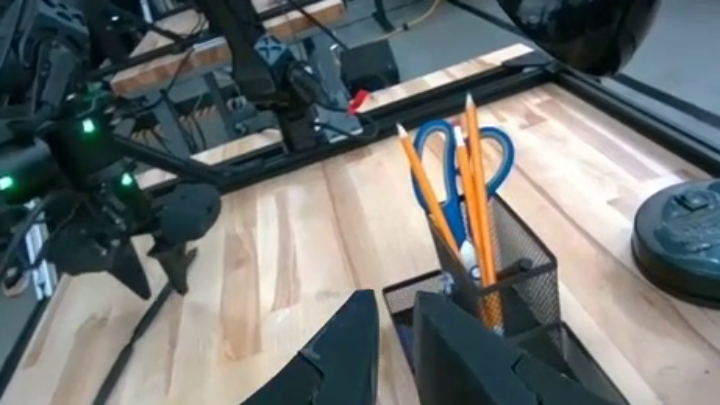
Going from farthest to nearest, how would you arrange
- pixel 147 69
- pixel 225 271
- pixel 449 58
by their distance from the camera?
1. pixel 449 58
2. pixel 147 69
3. pixel 225 271

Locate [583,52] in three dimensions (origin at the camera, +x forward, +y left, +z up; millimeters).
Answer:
(359, -155, 104)

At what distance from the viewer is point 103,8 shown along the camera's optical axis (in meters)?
1.709

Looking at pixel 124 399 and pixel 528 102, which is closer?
pixel 124 399

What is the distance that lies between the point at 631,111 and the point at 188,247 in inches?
21.53

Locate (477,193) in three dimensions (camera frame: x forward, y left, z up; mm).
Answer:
(358, -82, 6)

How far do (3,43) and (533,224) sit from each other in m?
0.490

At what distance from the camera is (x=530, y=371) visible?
0.070 metres

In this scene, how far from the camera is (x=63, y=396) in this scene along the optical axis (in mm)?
464

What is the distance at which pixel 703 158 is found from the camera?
48.4 centimetres

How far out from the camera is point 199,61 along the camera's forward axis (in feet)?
5.295

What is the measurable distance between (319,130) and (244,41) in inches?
6.53

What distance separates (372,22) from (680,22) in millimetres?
2065

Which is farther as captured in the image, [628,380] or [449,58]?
[449,58]

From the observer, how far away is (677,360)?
334 millimetres

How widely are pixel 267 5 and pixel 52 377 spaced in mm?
1522

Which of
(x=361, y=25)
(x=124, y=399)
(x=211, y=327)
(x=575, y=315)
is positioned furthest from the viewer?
(x=361, y=25)

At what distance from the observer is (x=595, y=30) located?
0.349 meters

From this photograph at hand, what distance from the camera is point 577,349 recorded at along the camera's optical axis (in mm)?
333

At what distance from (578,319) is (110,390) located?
1.352 ft

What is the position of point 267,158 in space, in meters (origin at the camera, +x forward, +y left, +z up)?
(0.746, 0.135, 0.064)

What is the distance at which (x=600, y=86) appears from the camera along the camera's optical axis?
25.23 inches

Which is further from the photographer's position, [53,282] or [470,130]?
[53,282]
